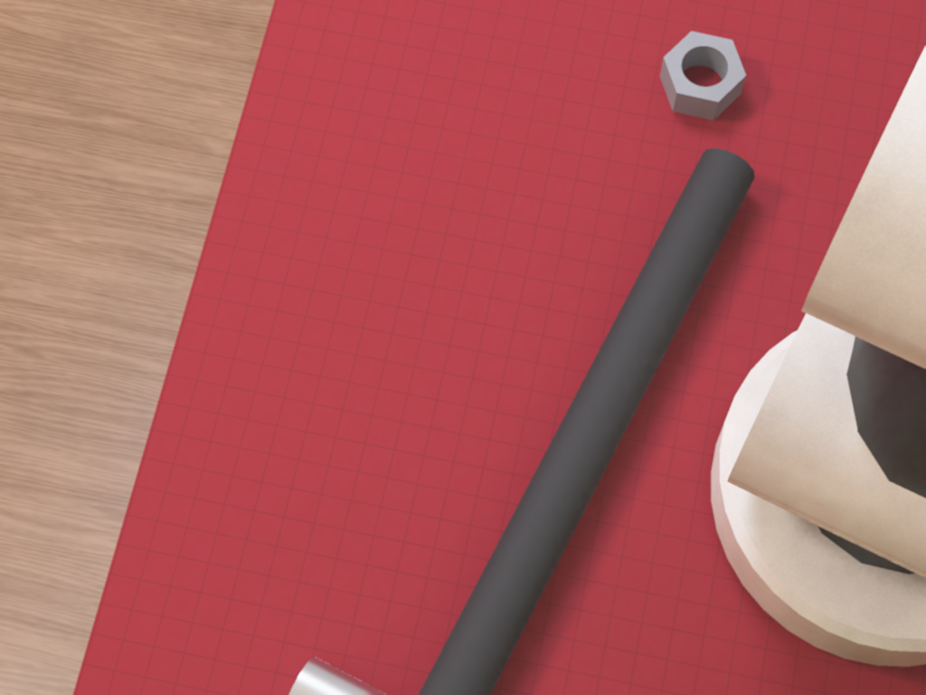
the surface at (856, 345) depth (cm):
62.3
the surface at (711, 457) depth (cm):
77.6
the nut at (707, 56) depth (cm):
83.6
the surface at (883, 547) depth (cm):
66.2
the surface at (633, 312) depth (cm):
77.4
